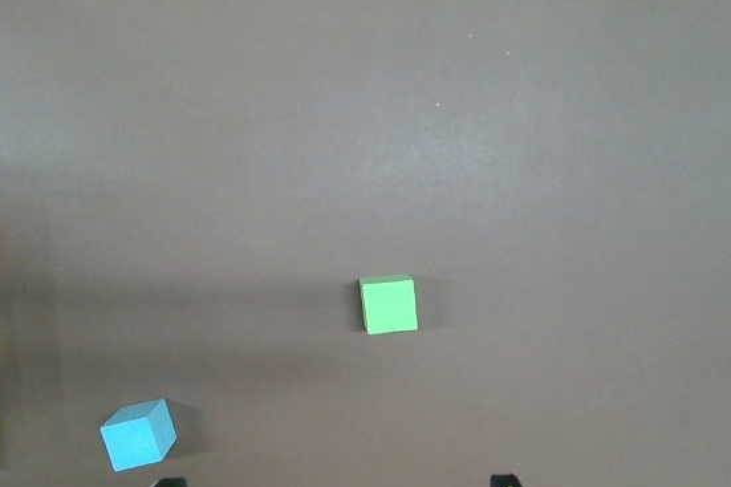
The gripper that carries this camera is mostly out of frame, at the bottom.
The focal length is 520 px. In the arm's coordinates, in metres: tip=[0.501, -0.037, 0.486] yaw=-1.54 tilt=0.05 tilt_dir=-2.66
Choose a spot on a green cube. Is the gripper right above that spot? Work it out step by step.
Green cube: at (388, 293)
Spot straight below the gripper: (353, 279)
Gap right in the image ≈ 0.040 m
Gap up in the image ≈ -0.009 m
Image right, in the arm's axes = (cos(yaw), sin(yaw)) = (cos(-1.54), sin(-1.54)) = (0.031, -1.000)
Image up, in the arm's axes = (-sin(yaw), cos(yaw)) = (1.000, 0.031)
Move = gap right × image right + gap up × image up = 0.040 × (0.031, -1.000) + (-0.009) × (1.000, 0.031) = (-0.008, -0.040) m
Target = tip + move = (0.501, -0.037) + (-0.008, -0.040) = (0.493, -0.077) m
Length of the move = √((-0.008)² + (-0.040)²) = 0.041 m
Lined up (within 0.02 m)? 0.041 ≥ 0.02, so no
